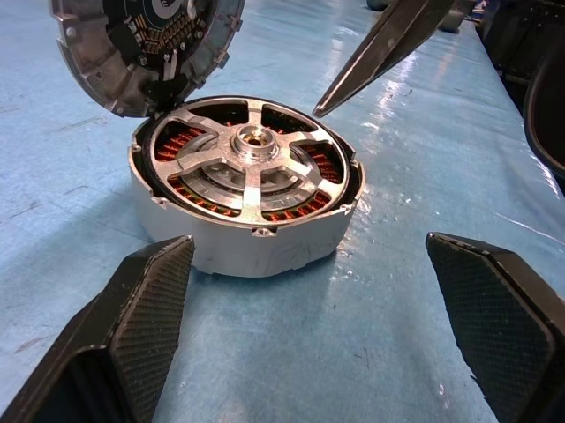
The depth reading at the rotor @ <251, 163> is thirteen centimetres.
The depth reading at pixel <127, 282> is seven centimetres.
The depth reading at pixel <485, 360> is eight centimetres.
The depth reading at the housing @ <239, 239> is eleven centimetres.
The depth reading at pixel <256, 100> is sixteen centimetres.
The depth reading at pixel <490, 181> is twenty-three centimetres.
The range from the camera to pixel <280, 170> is thirteen centimetres.
